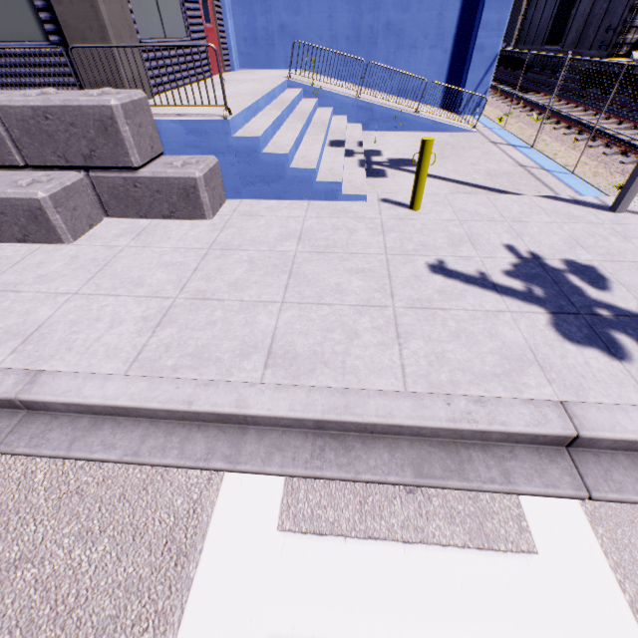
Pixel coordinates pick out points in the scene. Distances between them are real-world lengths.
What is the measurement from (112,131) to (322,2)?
1144cm

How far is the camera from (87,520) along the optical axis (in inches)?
96.7

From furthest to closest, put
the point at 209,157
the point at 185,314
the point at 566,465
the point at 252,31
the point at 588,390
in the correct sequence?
the point at 252,31 → the point at 209,157 → the point at 185,314 → the point at 588,390 → the point at 566,465

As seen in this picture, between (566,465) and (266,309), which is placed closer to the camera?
(566,465)

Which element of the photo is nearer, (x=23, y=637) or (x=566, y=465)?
(x=23, y=637)

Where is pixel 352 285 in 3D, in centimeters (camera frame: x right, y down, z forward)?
(44, -44, 424)

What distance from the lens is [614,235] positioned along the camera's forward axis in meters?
5.17

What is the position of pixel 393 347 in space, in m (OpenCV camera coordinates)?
(0.79, 0.30, 3.40)

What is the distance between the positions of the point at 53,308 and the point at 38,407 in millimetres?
1471

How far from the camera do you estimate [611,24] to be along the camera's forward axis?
14.0 meters

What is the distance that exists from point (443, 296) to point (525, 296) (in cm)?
104

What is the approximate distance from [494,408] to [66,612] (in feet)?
11.4

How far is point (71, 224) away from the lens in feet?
16.9

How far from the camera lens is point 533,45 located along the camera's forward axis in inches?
787

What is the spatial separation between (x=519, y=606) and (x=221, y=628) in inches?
75.2

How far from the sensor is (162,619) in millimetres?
2035

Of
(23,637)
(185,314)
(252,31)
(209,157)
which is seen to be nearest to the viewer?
(23,637)

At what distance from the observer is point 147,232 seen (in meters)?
5.46

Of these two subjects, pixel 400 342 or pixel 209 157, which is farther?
pixel 209 157

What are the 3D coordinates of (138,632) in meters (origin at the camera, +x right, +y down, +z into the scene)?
(-1.13, 1.96, 1.99)

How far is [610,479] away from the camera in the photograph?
8.41 feet

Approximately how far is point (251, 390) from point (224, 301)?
1473 millimetres

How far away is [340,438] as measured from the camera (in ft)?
9.37
